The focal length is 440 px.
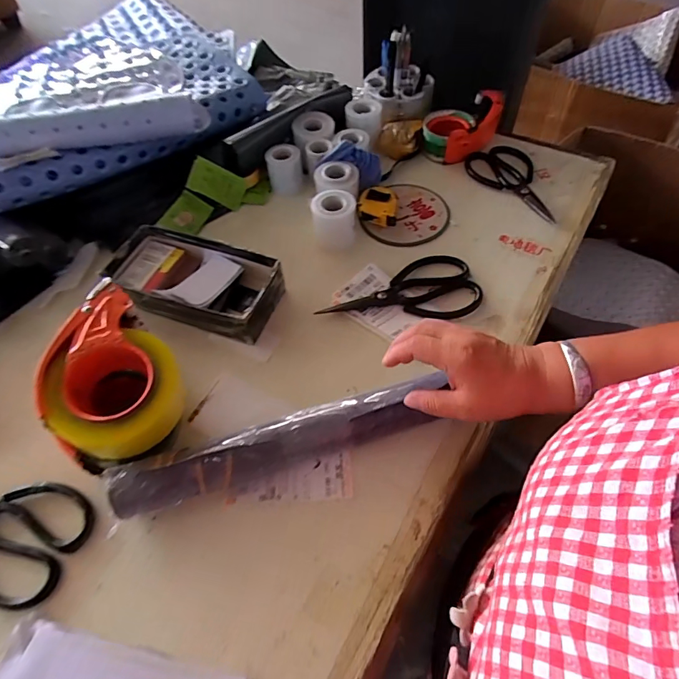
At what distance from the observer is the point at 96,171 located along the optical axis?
64.1 cm

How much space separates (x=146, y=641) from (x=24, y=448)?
25.2 cm

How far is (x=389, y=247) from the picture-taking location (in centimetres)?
62.6

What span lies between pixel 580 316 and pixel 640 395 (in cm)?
98.3

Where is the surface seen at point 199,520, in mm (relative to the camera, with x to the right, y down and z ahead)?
(-140, 181, 436)

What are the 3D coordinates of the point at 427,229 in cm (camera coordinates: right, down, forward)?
(12.8, -16.0, 63.9)

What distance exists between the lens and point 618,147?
117.9 centimetres

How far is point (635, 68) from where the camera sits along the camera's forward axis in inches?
58.70

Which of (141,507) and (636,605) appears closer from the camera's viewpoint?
(636,605)

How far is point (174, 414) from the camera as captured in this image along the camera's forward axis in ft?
1.464

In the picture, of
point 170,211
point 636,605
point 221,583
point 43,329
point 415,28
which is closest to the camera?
point 636,605

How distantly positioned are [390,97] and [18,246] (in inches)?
23.65

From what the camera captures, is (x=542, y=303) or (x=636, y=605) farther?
(x=542, y=303)

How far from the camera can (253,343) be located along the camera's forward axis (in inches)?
21.51

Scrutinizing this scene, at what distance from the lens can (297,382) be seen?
51.6 centimetres

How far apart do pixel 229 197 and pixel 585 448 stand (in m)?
0.602

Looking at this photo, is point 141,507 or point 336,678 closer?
point 336,678

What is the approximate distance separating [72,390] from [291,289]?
0.280 meters

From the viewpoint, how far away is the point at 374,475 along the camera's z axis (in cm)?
45.1

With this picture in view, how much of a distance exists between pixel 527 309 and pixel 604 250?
98.2 cm

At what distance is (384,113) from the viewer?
72.5cm

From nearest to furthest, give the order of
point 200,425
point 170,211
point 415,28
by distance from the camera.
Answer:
point 200,425 → point 170,211 → point 415,28

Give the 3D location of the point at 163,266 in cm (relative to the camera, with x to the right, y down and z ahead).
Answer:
(-23.6, -9.8, 58.6)
